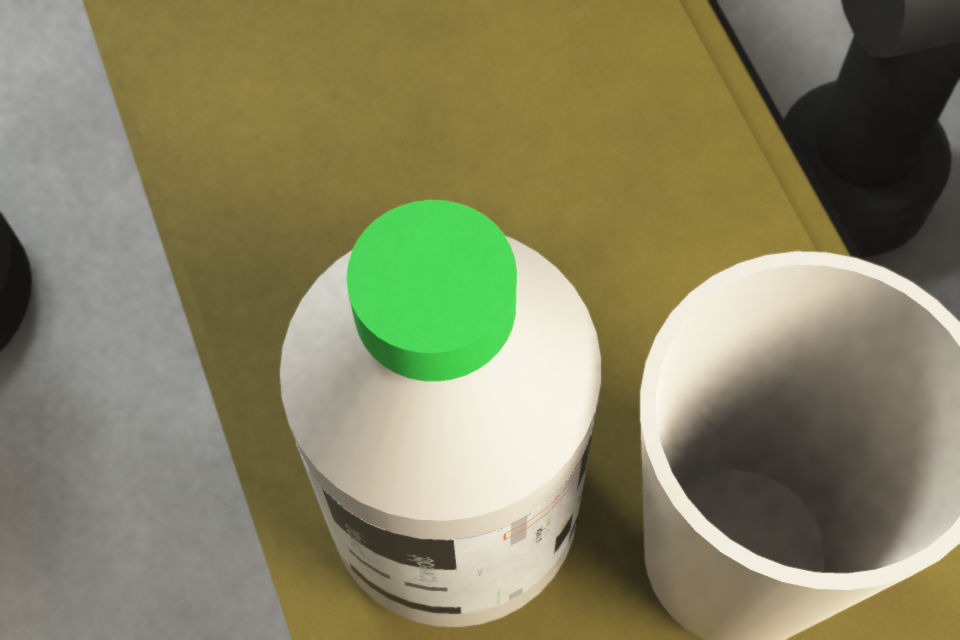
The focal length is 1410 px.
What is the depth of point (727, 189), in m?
0.408
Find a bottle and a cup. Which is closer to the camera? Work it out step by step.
Bottle: pixel (444, 412), depth ≈ 25.9 cm
Cup: pixel (797, 443), depth ≈ 34.7 cm
Compare the depths: 25.9 < 34.7
Closer to the camera: bottle
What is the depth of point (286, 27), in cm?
43.4
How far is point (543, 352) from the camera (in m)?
0.268
